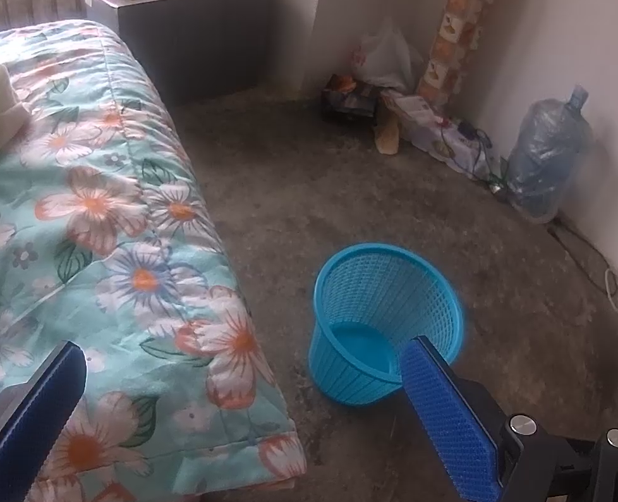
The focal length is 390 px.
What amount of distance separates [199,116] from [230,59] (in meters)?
0.24

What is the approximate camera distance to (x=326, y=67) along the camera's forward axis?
134.9cm

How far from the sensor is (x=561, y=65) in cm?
108.2

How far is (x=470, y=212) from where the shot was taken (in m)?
1.16

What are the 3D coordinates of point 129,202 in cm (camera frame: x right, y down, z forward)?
(-11.8, -3.2, 23.7)

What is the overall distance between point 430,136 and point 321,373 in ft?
3.13

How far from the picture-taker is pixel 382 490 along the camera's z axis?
59.2 cm

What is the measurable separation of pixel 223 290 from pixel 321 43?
1.29 m

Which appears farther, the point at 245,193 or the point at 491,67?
the point at 491,67

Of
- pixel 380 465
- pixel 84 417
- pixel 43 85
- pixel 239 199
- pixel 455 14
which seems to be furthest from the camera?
pixel 455 14

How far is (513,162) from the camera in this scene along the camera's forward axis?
122.8 cm

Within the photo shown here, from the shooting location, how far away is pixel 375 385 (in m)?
0.56

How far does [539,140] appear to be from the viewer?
109.2cm

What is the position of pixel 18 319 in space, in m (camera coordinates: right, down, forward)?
(-0.160, 0.041, 0.171)

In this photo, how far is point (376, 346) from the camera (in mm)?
758

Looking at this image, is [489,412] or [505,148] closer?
[489,412]

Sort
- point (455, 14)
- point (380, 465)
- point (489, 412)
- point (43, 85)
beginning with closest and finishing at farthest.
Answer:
1. point (489, 412)
2. point (43, 85)
3. point (380, 465)
4. point (455, 14)

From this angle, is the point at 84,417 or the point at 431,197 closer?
the point at 84,417

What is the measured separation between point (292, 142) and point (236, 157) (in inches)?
8.02

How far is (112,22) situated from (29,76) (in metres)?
0.76

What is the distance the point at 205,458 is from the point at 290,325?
1.976 feet

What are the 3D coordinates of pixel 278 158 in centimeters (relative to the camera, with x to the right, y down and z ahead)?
(-8.6, -27.1, 111.6)

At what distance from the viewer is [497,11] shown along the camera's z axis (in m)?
1.17
